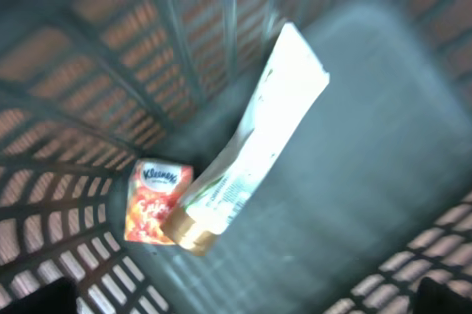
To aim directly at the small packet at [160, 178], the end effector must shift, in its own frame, down.
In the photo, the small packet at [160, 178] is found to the left of the gripper.
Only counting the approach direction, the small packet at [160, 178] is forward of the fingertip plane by 19.7 centimetres.
